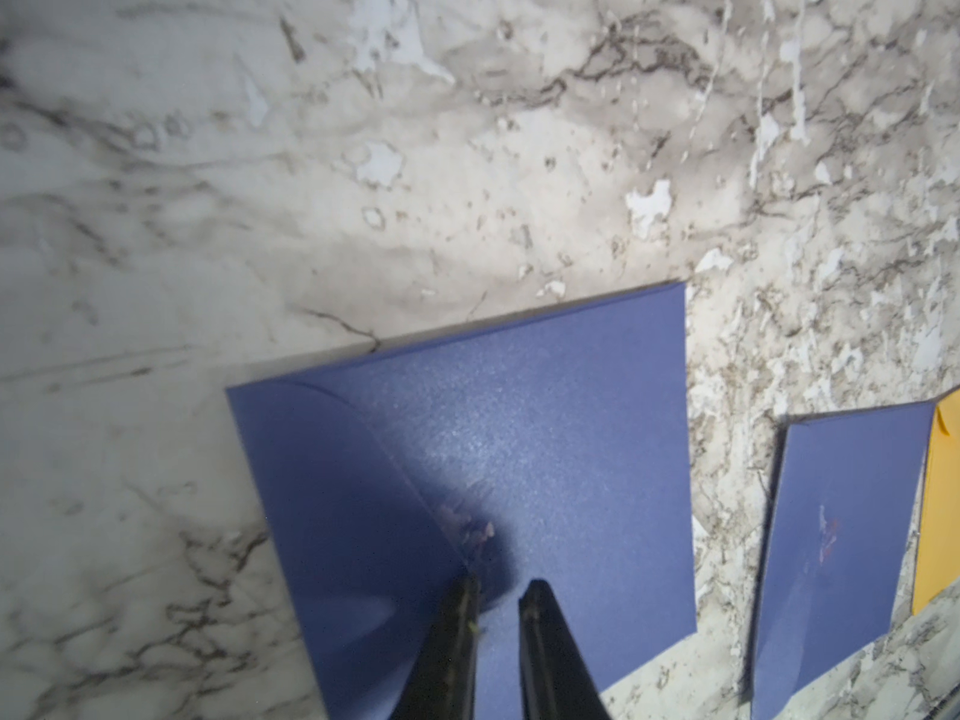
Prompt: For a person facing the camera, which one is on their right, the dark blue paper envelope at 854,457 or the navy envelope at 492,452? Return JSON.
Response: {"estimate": "the navy envelope"}

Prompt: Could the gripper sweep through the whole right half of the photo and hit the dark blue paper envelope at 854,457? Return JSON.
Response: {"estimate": "yes"}

